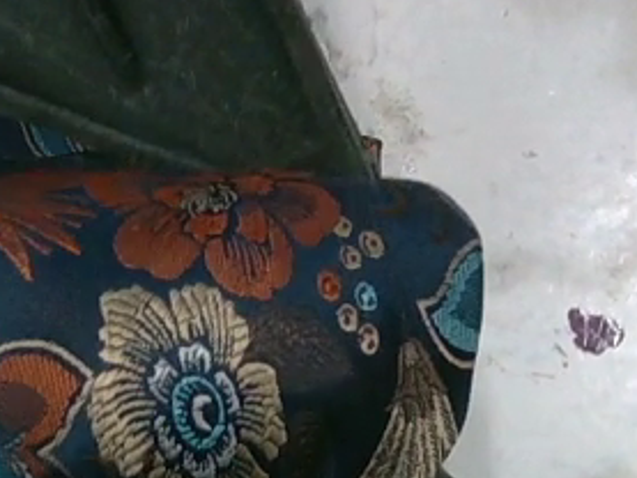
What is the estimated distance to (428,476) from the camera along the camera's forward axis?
101mm

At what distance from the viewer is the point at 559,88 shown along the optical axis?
17.0 centimetres

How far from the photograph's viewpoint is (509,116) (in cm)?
16.9

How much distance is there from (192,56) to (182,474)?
5.6cm

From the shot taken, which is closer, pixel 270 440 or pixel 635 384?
pixel 270 440

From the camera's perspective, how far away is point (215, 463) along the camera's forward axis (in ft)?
0.300

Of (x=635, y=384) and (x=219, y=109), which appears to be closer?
(x=219, y=109)

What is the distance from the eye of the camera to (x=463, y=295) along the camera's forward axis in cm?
10.3

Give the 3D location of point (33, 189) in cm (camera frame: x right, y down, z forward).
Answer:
(-3.1, -0.5, 9.9)

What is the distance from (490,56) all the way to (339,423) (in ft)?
0.325

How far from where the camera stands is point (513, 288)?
160 millimetres

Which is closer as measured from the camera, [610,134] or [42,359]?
[42,359]

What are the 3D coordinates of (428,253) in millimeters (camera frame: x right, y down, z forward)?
(12, 2, 103)

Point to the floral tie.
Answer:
(198, 405)

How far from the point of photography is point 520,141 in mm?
167

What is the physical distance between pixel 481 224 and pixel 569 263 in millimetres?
17

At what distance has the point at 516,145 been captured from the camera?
16.7 cm
